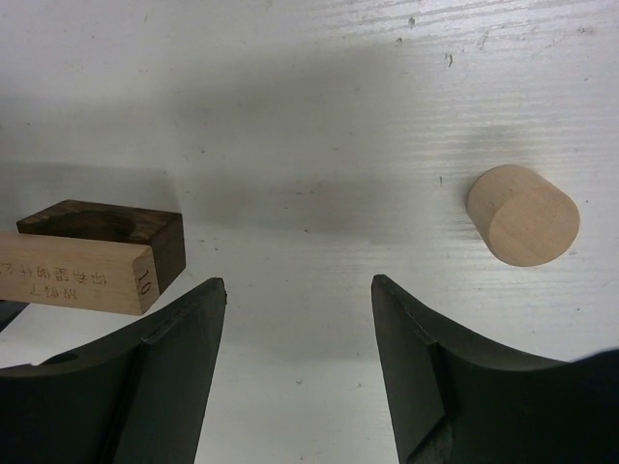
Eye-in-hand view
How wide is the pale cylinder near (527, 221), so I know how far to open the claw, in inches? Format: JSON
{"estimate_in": 1.5}
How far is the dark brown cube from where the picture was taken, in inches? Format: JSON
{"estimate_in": 6.5}
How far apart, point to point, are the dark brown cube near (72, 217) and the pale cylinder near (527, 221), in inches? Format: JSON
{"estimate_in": 7.0}
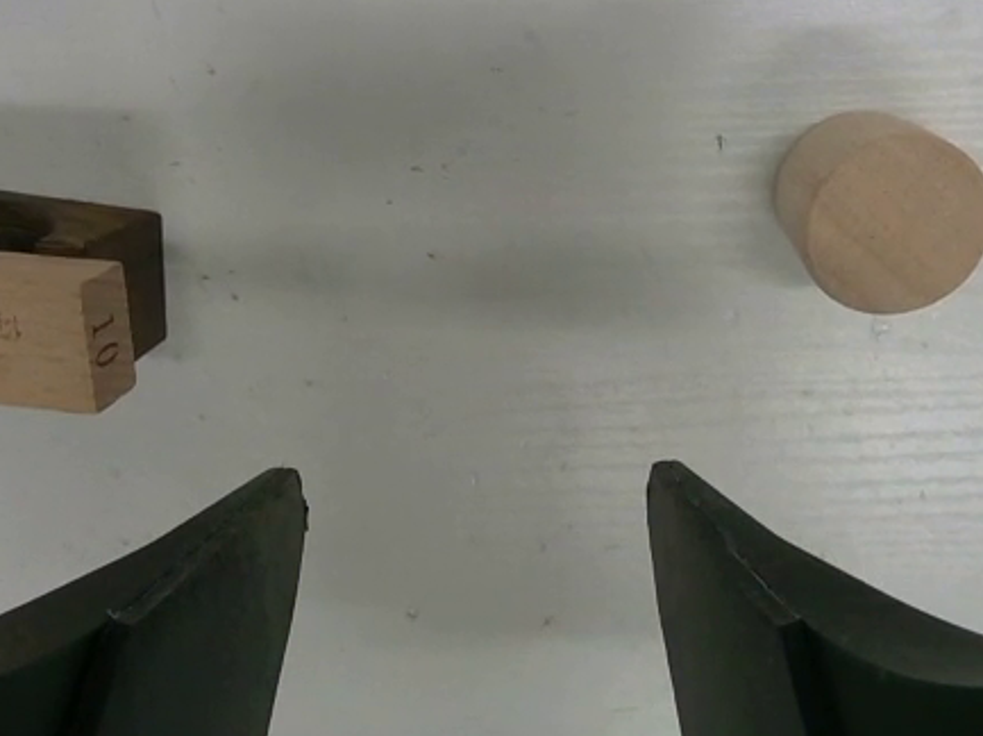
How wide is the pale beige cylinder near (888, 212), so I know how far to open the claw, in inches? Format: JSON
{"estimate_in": 1.4}
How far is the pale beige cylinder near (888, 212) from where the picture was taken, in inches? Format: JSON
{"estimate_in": 5.5}
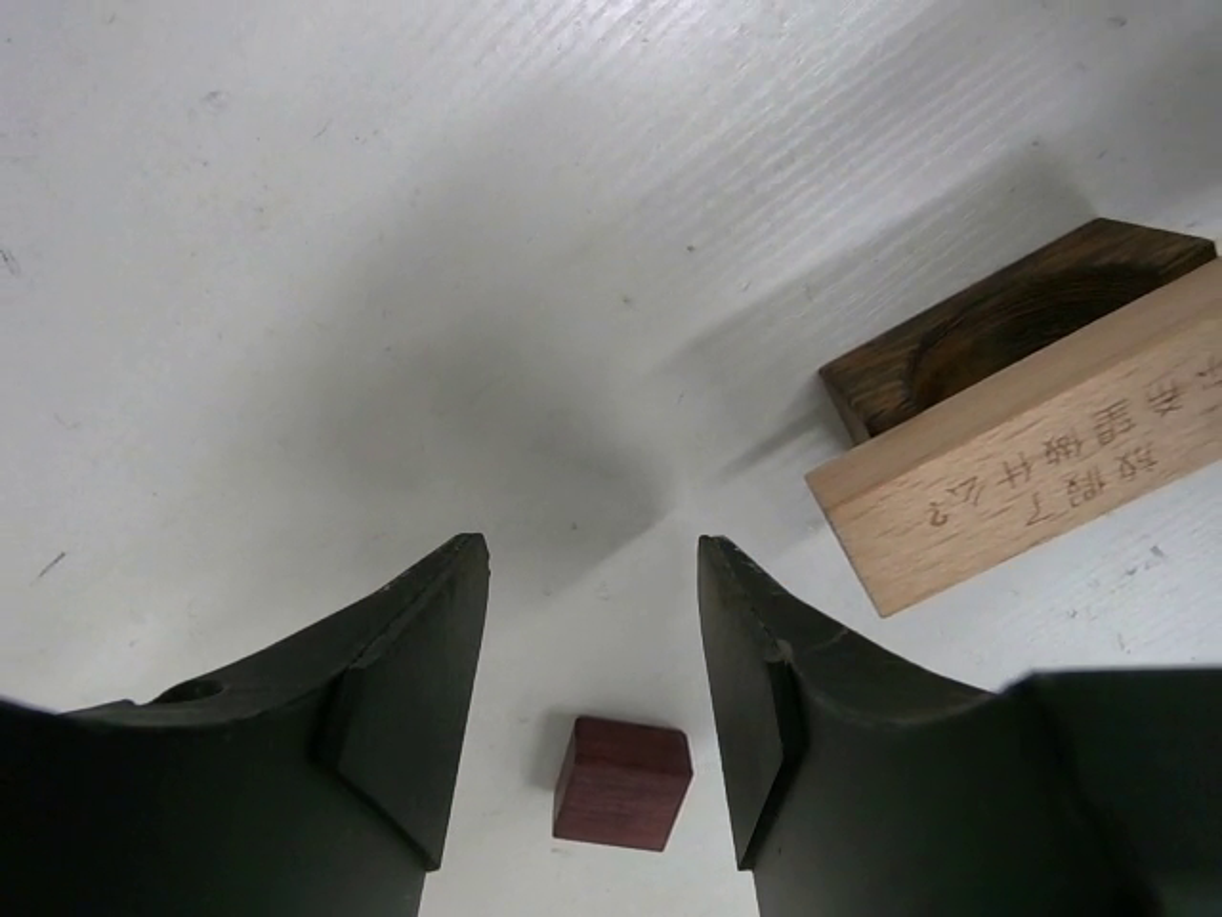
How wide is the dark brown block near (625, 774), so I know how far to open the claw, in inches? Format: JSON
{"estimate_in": 1.2}
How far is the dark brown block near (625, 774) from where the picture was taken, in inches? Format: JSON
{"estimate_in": 7.1}
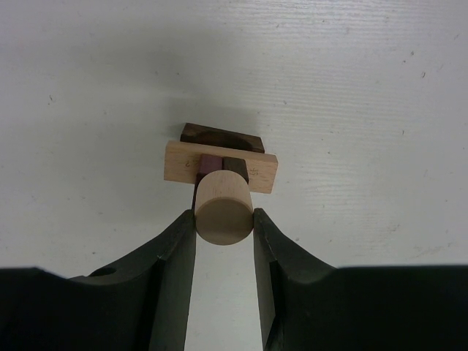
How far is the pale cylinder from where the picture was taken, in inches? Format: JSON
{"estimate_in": 5.4}
